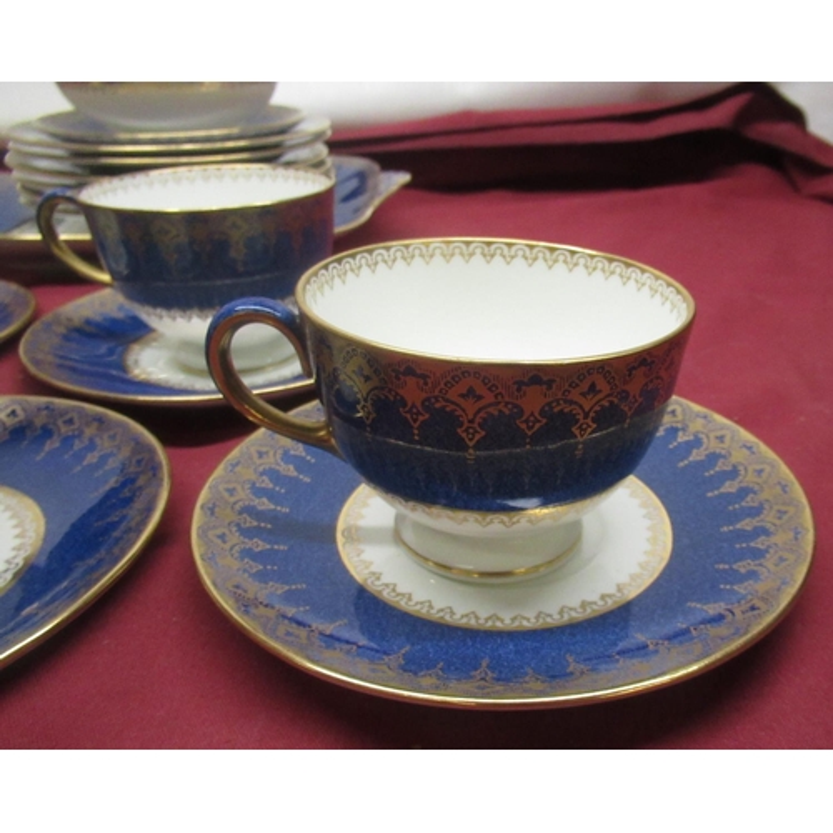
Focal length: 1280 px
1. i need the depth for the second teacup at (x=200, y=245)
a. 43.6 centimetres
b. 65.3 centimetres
a.
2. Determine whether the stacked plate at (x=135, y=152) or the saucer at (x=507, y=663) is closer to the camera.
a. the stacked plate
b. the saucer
b.
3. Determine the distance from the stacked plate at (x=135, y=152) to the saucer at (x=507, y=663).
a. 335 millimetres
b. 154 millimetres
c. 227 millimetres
a.
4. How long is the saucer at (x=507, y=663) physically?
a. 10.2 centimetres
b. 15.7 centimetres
b.
